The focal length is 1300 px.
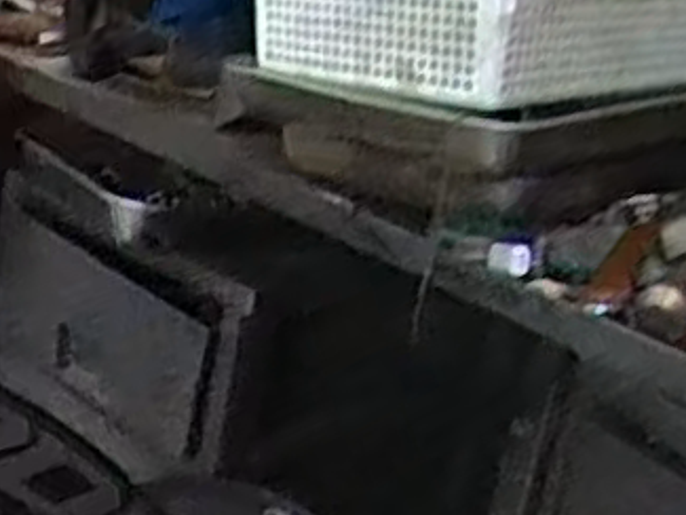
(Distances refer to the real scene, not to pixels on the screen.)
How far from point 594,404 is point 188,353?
40.1cm

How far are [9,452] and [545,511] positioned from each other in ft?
1.774

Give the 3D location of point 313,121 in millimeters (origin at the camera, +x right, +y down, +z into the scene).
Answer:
(-23, -103, 1005)

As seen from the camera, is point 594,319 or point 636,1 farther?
point 636,1

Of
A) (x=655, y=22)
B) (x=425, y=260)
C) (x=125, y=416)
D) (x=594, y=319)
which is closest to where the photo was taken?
(x=594, y=319)

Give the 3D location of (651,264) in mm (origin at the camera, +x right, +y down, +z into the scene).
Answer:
(197, 6, 872)

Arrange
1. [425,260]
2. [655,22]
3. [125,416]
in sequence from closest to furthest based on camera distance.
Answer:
[425,260] → [655,22] → [125,416]

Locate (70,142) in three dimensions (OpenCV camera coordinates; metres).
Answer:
(-0.261, -0.111, 1.245)

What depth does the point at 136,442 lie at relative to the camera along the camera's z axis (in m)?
1.171

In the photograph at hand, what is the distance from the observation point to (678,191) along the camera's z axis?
39.86 inches

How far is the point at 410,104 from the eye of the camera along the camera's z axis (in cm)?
92.7

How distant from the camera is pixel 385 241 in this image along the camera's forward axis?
0.902 meters

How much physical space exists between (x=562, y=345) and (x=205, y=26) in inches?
19.06

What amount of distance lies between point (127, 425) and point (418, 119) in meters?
0.444

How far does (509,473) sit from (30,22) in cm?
77.1

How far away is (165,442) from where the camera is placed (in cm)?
113.9

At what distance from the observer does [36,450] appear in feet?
1.328

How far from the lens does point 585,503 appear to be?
848 millimetres

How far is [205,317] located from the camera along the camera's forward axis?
1.076 metres

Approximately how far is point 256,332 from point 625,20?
0.403 metres

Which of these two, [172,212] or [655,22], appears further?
[172,212]

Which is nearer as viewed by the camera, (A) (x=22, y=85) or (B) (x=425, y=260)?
(B) (x=425, y=260)

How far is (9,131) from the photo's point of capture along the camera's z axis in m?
1.230
